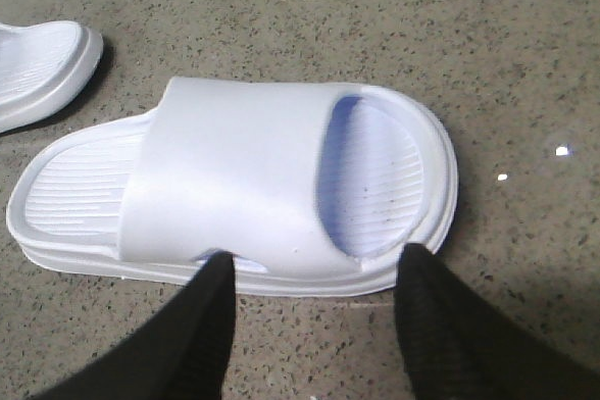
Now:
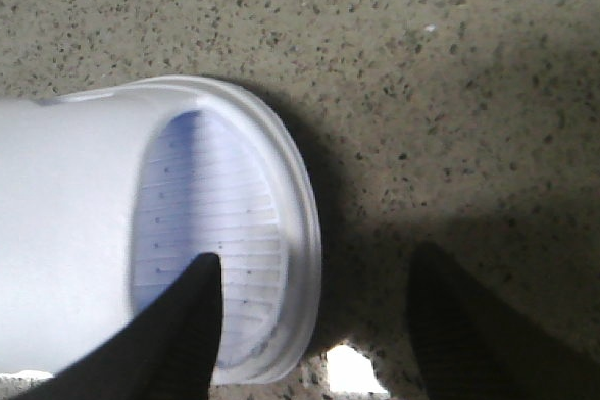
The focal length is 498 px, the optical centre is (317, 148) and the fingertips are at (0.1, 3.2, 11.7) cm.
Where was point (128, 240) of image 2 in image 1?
[314, 173]
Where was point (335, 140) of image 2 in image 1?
[455, 132]
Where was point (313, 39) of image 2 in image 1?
[440, 69]
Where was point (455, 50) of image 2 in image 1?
[550, 76]
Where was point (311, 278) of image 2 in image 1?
[449, 192]
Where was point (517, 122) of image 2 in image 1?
[598, 120]
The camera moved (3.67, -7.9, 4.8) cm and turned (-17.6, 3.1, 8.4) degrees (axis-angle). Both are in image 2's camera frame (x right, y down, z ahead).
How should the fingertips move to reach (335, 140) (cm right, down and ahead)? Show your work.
Same point in image 1: (455, 132)
Lens distortion: small
Without the rotation = (455, 132) rotated by (17.6, -3.1, -8.4) degrees = (419, -46)
Parallax in y = -46 - 140 = -186 px
Pixels from centre = -46 - 148 = -194 px
Depth = (focal length * move down - pixels from centre * move ahead) / parallax = (498 * (-7.9) - (-194) * 4.8) / (-186) = (-3934.2 - (-931.2)) / (-186) = -3003 / (-186) = 16.1 cm
Right of the camera = (x - centre x) * depth / focal length = (335 - 317) * 16.1 / 498 = 0.6 cm
Down from the camera = (y - centre y) * depth / focal length = (140 - 148) * 16.1 / 498 = -0.3 cm
Offset = (right, down, depth) - fingertips = (0.6, -0.3, 16.1) - (0.1, 3.2, 11.7) = (0.5, -3.5, 4.4) cm
Between the fingers? no
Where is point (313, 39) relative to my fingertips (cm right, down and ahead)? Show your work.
Same point in image 1: (440, 69)
Lens distortion: small
Without the rotation = (440, 69) rotated by (17.6, -3.1, -8.4) degrees = (397, -117)
Parallax in y = -117 - 39 = -156 px
Pixels from centre = -117 - 148 = -265 px
Depth = (focal length * move down - pixels from centre * move ahead) / parallax = (498 * (-7.9) - (-265) * 4.8) / (-156) = (-3934.2 - (-1272)) / (-156) = -2662.2 / (-156) = 17.1 cm
Right of the camera = (x - centre x) * depth / focal length = (313 - 317) * 17.1 / 498 = -0.1 cm
Down from the camera = (y - centre y) * depth / focal length = (39 - 148) * 17.1 / 498 = -3.7 cm
Offset = (right, down, depth) - fingertips = (-0.1, -3.7, 17.1) - (0.1, 3.2, 11.7) = (-0.2, -6.9, 5.4) cm
Between the fingers? no
